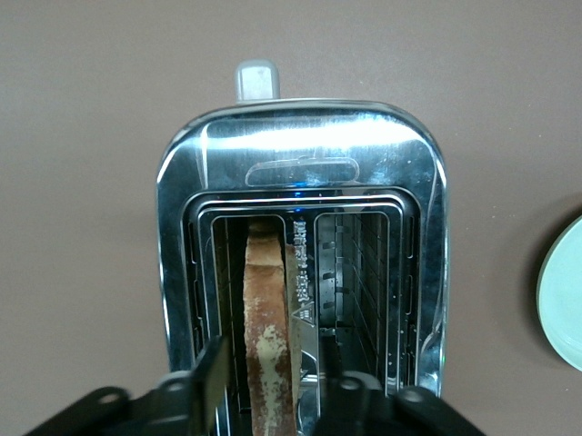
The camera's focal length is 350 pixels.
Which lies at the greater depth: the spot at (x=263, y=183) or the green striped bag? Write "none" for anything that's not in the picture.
none
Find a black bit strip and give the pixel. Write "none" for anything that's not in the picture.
none
need distance the spot at (x=424, y=190) to the spot at (x=387, y=96)
19.7 centimetres.
which one is more distant the toast or the spot at (x=35, y=392)
Write "none" for anything that's not in the picture.
The spot at (x=35, y=392).
